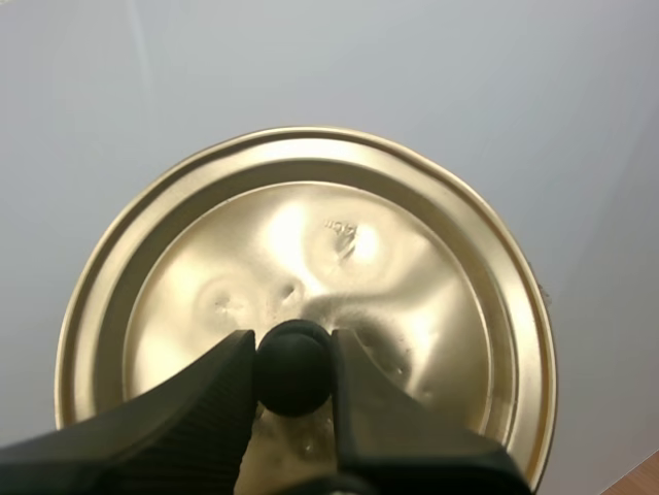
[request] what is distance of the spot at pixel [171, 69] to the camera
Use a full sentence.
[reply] The distance between the lens and the spot at pixel [171, 69] is 358 mm.
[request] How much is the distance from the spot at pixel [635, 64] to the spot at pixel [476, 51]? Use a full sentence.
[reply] As the crow flies, the spot at pixel [635, 64] to the spot at pixel [476, 51] is 182 mm.
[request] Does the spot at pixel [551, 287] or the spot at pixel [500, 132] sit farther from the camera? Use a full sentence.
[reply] Of the pair the spot at pixel [551, 287] and the spot at pixel [500, 132], the one farther out is the spot at pixel [551, 287].
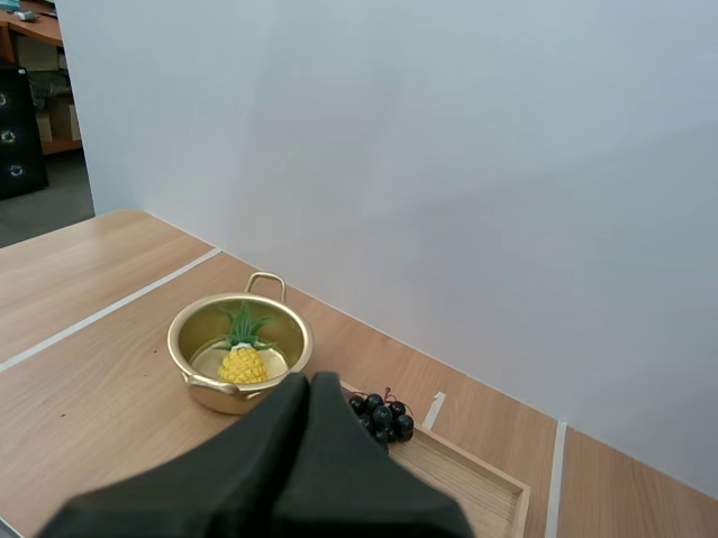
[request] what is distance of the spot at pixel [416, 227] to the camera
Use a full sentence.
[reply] The distance between the lens and the spot at pixel [416, 227] is 582 mm.
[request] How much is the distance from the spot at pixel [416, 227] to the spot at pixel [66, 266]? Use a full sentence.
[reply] As the crow flies, the spot at pixel [416, 227] to the spot at pixel [66, 266] is 527 mm.
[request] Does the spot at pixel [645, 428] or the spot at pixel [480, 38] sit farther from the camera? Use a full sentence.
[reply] Of the pair the spot at pixel [645, 428] and the spot at pixel [480, 38], the one farther out is the spot at pixel [645, 428].
